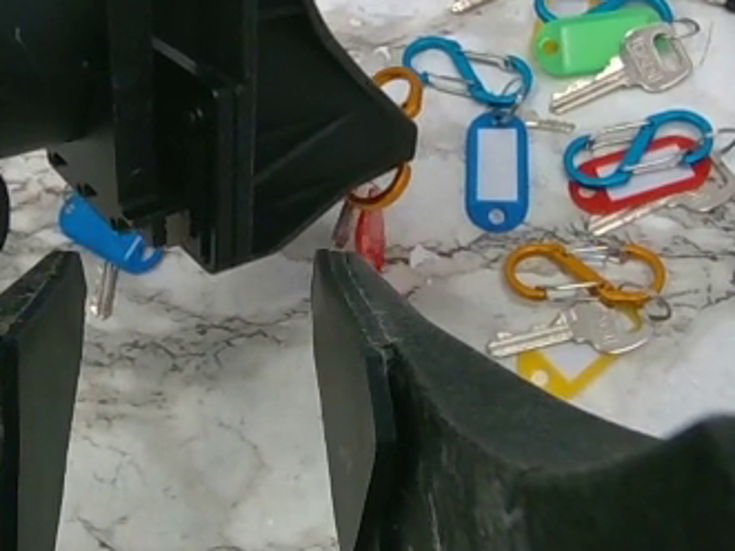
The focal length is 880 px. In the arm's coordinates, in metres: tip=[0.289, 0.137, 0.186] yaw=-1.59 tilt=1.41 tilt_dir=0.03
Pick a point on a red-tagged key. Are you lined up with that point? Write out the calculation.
Red-tagged key: pixel (673, 178)
Spot straight below the gripper: (342, 460)
Error right in the image ≈ 0.124 m
Error up in the image ≈ 0.086 m
Image right, in the arm's axes = (cos(yaw), sin(yaw)) = (cos(-1.59), sin(-1.59)) = (-0.019, -1.000)
Image up, in the arm's axes = (-sin(yaw), cos(yaw)) = (1.000, -0.019)
Move = error right · image right + error up · image up = 0.124 · (-0.019, -1.000) + 0.086 · (1.000, -0.019) = (0.084, -0.126) m
Target = tip + move = (0.289, 0.137) + (0.084, -0.126) = (0.373, 0.011) m
Length of the move = √(0.084² + (-0.126)²) = 0.151 m
Lined up (within 0.02 m)? 0.151 ≥ 0.02, so no
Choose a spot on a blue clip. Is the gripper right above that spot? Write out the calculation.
Blue clip: pixel (645, 132)
Spot straight below the gripper: (342, 460)
Error right in the image ≈ 0.118 m
Error up in the image ≈ 0.104 m
Image right, in the arm's axes = (cos(yaw), sin(yaw)) = (cos(-1.59), sin(-1.59)) = (-0.019, -1.000)
Image up, in the arm's axes = (-sin(yaw), cos(yaw)) = (1.000, -0.019)
Move = error right · image right + error up · image up = 0.118 · (-0.019, -1.000) + 0.104 · (1.000, -0.019) = (0.102, -0.120) m
Target = tip + move = (0.289, 0.137) + (0.102, -0.120) = (0.391, 0.017) m
Length of the move = √(0.102² + (-0.120)²) = 0.157 m
Lined up (within 0.02 m)? 0.157 ≥ 0.02, so no
